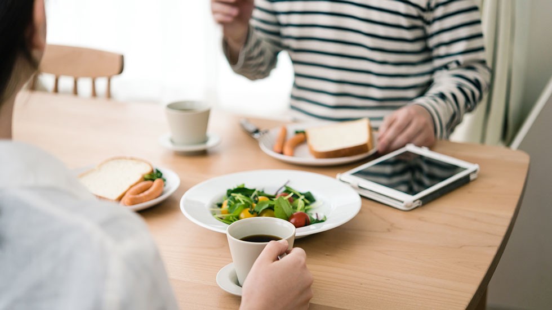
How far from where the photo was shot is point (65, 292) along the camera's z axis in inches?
13.1

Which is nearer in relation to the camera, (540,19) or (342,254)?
(342,254)

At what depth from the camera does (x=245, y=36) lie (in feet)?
4.93

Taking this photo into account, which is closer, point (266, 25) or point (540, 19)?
point (266, 25)

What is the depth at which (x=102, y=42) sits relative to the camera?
10.6 feet

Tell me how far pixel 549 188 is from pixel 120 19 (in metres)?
2.49

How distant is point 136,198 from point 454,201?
564mm

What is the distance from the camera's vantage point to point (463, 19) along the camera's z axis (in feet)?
4.64

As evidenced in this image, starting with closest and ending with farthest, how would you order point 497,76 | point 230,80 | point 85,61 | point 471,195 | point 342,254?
point 342,254, point 471,195, point 85,61, point 497,76, point 230,80

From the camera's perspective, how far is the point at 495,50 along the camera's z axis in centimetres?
206

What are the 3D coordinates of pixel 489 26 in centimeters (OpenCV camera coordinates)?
(81, -49, 202)

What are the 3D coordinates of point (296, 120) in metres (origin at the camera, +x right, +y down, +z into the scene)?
(0.07, -0.11, 1.69)

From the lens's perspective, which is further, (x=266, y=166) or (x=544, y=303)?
(x=544, y=303)

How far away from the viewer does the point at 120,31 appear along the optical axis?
317cm

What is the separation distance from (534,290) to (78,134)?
4.64ft

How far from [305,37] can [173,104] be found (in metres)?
0.58

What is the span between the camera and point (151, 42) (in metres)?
3.14

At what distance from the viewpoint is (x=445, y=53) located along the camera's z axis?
1.46 meters

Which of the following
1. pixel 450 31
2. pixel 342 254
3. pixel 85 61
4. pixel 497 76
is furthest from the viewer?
pixel 497 76

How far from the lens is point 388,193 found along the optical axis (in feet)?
3.10

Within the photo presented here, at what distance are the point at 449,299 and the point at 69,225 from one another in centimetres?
51

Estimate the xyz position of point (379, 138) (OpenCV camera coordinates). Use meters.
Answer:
(0.23, -0.04, 1.20)

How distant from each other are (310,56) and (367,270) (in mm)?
1012
